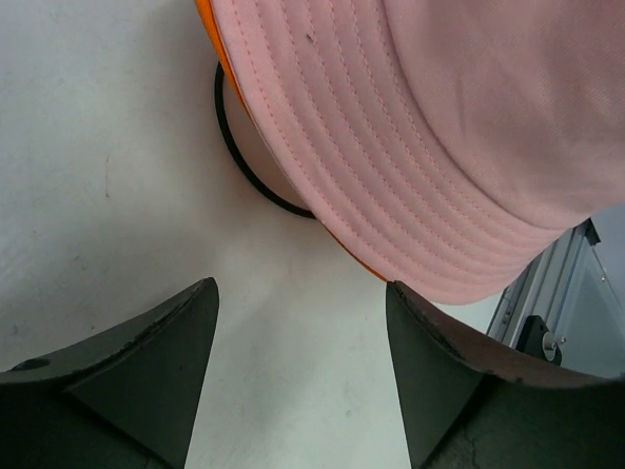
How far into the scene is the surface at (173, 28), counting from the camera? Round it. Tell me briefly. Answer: About 24 cm from the camera.
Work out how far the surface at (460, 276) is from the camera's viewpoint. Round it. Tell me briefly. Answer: Its depth is about 17 cm.
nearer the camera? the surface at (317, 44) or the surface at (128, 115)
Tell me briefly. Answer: Should be the surface at (317, 44).
